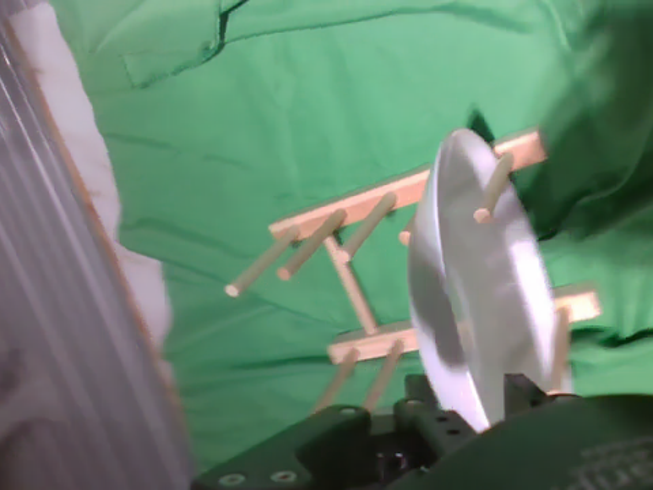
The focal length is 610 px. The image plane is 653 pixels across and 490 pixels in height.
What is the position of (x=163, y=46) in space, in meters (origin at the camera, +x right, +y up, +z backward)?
(-0.116, 0.142, -0.452)

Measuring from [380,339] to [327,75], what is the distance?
205 mm

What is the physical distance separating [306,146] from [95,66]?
0.594ft

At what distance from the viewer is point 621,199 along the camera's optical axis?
0.38m

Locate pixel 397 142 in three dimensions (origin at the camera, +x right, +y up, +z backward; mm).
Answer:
(49, 71, -421)

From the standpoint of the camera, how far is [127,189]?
0.53 m

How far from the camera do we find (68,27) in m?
0.47

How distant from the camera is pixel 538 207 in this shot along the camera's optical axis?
0.40m

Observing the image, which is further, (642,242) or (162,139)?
(162,139)

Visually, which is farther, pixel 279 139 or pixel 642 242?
pixel 279 139

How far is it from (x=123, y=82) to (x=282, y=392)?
0.30 meters

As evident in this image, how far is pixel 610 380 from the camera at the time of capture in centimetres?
43.5

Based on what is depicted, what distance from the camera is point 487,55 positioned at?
1.219ft

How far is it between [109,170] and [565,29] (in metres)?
0.38

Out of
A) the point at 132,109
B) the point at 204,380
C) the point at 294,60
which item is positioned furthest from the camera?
the point at 204,380

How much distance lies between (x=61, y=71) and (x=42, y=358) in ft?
1.11

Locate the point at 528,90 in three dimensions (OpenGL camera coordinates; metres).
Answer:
(0.124, 0.094, -0.371)

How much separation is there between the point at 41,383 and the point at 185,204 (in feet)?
1.12

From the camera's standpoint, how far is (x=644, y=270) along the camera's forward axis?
395 mm

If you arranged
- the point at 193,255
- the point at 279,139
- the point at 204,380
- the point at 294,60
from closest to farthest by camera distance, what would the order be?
the point at 294,60 → the point at 279,139 → the point at 193,255 → the point at 204,380

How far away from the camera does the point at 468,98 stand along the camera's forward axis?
38.8cm

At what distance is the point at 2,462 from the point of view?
2.723ft
